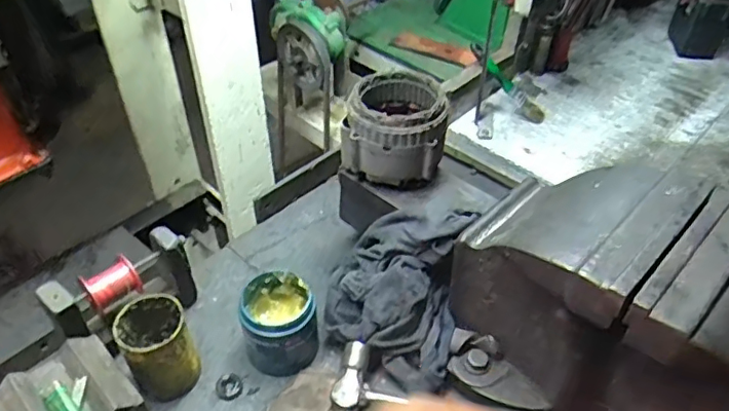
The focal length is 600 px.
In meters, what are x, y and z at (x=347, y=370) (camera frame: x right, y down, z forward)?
(-0.020, 0.195, 0.704)

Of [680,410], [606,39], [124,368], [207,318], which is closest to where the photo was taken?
[680,410]

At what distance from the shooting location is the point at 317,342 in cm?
75.0

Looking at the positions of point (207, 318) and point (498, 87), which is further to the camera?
point (498, 87)

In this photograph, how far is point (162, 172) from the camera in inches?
50.10

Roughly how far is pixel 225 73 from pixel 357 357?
0.455 metres

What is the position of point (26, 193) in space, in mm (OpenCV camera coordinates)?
(-1169, -41, 2056)

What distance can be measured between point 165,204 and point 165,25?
1.297 ft

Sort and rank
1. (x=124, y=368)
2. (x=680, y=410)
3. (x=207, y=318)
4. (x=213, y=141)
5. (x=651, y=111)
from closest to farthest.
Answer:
(x=680, y=410), (x=124, y=368), (x=207, y=318), (x=213, y=141), (x=651, y=111)

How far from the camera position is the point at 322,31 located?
1.074 meters

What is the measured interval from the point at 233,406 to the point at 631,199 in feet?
1.673

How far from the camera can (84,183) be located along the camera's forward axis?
2.123 metres

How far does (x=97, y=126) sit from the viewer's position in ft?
6.558

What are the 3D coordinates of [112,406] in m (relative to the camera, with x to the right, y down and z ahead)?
(-0.262, 0.209, 0.619)

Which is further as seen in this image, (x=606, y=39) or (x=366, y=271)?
(x=606, y=39)

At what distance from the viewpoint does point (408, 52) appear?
4.603 feet

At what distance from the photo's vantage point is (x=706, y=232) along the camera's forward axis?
0.567 metres

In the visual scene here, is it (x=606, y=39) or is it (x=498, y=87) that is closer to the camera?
(x=498, y=87)

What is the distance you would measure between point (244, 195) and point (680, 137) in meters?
0.854

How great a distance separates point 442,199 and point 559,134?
460 millimetres

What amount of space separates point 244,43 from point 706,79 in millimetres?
1154

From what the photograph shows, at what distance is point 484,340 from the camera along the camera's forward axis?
2.394 feet

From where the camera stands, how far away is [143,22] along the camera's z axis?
1.023 m
